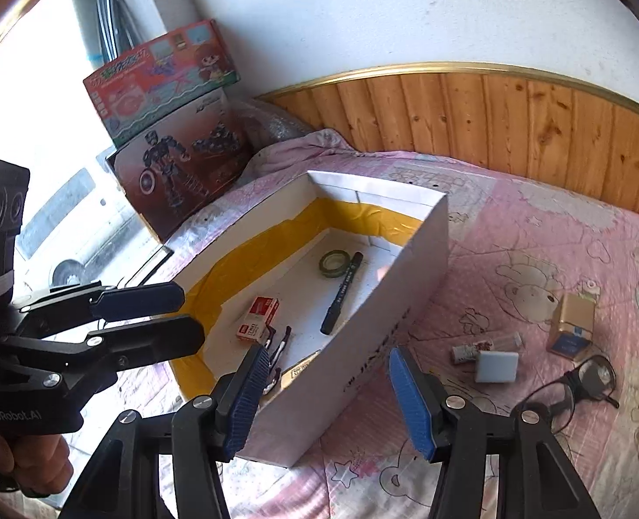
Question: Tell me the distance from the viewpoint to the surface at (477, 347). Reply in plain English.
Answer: Roughly 9.2 in.

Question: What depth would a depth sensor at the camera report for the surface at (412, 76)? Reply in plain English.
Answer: Somewhere near 17.9 in.

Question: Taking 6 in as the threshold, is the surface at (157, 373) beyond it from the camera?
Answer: yes

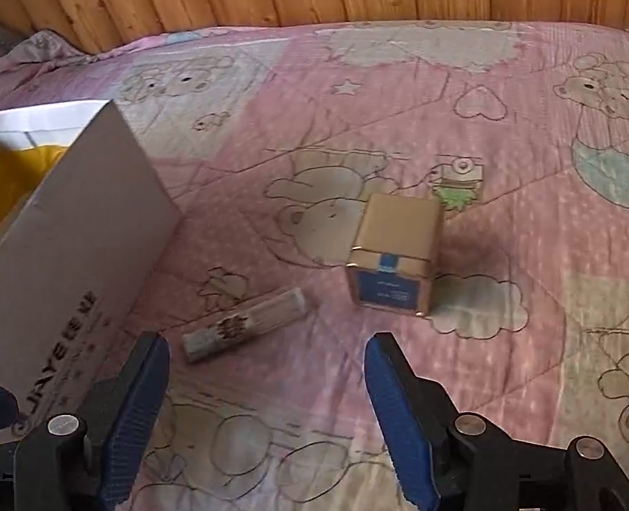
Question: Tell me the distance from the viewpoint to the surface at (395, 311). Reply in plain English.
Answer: Roughly 10.0 in.

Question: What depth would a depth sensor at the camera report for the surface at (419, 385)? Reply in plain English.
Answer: Somewhere near 3.8 in.

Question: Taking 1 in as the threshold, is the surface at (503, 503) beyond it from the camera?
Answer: yes

